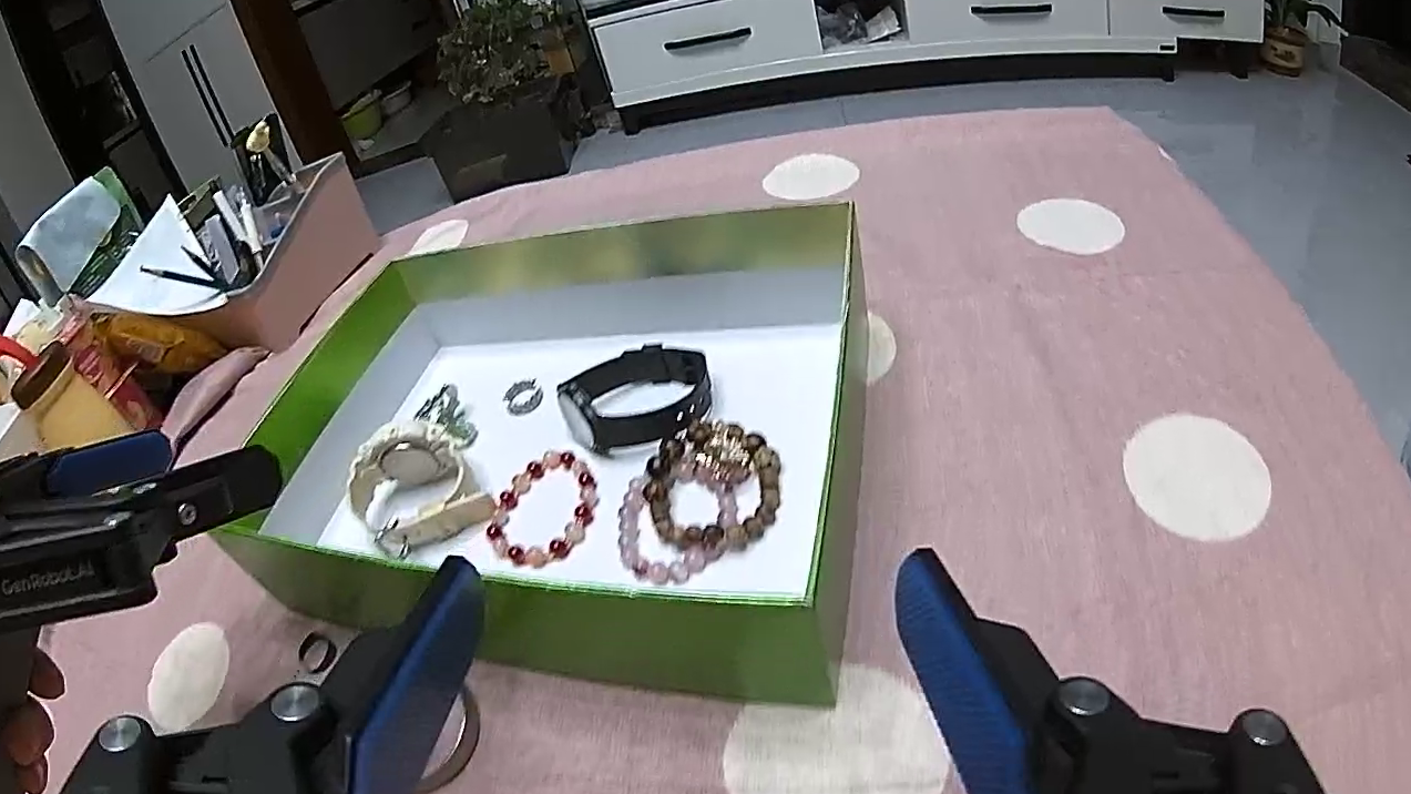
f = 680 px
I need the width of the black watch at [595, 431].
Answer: Approx. 7 centimetres.
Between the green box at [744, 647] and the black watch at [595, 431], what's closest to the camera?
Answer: The green box.
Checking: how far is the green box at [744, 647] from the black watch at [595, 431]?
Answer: Approx. 15 centimetres.
